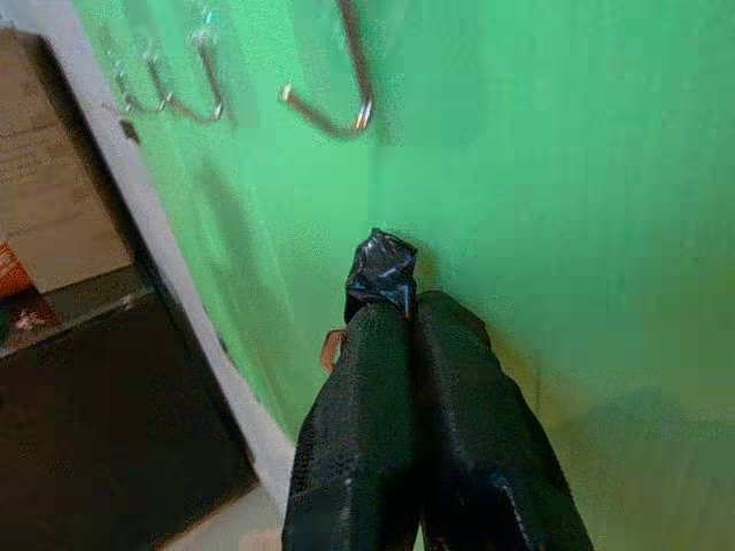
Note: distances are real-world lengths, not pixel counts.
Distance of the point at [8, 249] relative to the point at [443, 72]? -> 957 mm.
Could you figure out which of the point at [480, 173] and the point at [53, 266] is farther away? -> The point at [53, 266].
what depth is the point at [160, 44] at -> 203 mm.
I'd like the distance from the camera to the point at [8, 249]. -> 793 mm.
